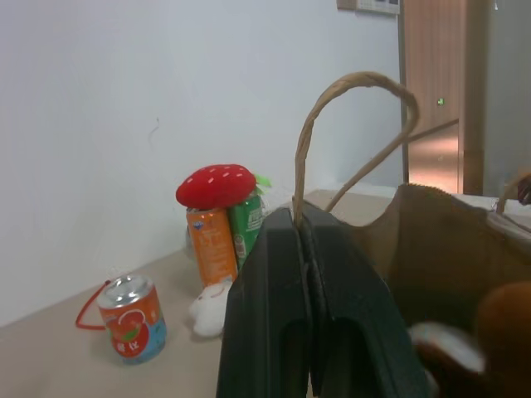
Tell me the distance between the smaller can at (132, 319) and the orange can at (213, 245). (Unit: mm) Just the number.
144
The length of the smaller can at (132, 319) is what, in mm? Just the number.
106
